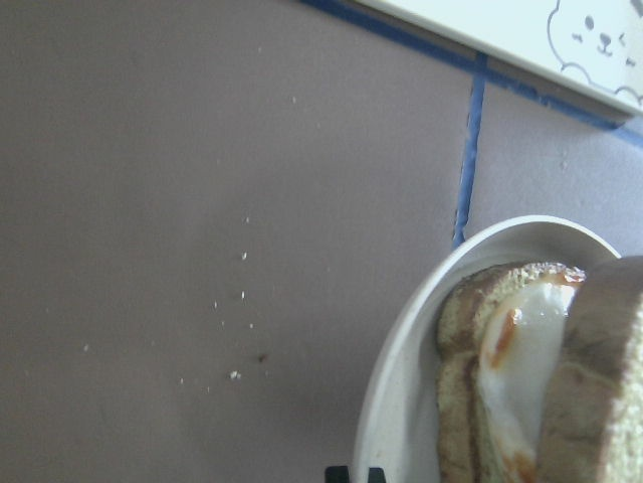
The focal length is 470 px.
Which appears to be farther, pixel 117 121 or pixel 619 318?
pixel 117 121

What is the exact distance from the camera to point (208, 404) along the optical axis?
0.225m

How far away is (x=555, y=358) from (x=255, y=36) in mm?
209

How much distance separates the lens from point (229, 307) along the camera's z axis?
232 mm

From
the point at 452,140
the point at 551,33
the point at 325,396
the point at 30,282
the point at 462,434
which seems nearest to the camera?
the point at 462,434

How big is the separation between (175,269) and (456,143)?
0.609ft

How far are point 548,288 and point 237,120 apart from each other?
16.5 cm

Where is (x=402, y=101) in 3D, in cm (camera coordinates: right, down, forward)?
(4.8, -8.6, 28.1)

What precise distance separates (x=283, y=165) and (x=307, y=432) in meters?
0.140

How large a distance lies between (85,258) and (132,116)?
7.0 cm

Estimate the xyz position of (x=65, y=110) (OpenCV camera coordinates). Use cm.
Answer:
(-11.6, -6.1, 21.2)

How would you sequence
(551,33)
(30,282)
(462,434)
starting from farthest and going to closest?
(551,33) → (30,282) → (462,434)

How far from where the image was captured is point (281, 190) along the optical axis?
0.813 ft

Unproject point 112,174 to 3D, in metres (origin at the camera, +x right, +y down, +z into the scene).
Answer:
(-0.097, -0.032, 0.217)

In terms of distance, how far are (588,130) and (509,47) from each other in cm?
8.9

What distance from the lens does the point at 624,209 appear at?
349mm

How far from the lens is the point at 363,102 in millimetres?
270

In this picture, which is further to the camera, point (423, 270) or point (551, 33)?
point (551, 33)

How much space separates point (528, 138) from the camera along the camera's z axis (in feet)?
1.040

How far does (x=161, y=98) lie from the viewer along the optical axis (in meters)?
0.228

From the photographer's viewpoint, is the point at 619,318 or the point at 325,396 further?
the point at 325,396

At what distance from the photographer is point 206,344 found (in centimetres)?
22.7

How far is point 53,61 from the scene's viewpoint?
0.211 meters
